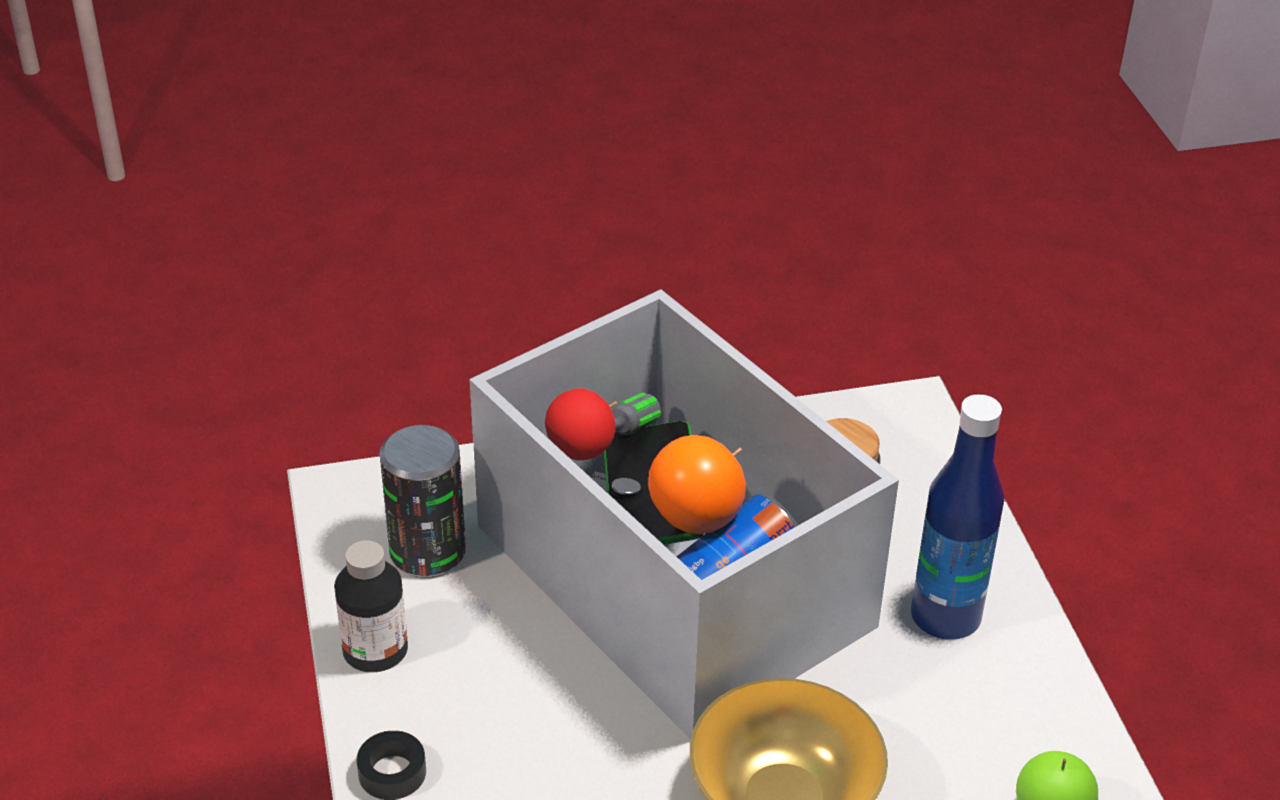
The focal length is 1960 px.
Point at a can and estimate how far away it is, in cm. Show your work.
Pixel: (423, 500)
Edge pixels: (417, 425), (428, 576)
Size in the image = √((428 - 417)² + (576 - 425)²) = 151 px
True size ≈ 13.3 cm
Depth = focal length × true size / size in the image = 1960 × 13.3 / 151 = 172.6 cm
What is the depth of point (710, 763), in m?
1.504
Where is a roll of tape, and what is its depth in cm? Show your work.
Pixel: (393, 781)
Edge pixels: (357, 768), (425, 761)
Size in the image = √((425 - 357)² + (768 - 761)²) = 68 px
True size ≈ 5.2 cm
Depth = focal length × true size / size in the image = 1960 × 5.2 / 68 = 149.9 cm
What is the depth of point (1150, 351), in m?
2.884
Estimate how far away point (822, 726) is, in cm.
153.2
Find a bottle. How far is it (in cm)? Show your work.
Pixel: (370, 609)
Edge pixels: (337, 610), (403, 602)
Size in the image = √((403 - 337)² + (610 - 602)²) = 66 px
True size ≈ 5.3 cm
Depth = focal length × true size / size in the image = 1960 × 5.3 / 66 = 157.4 cm
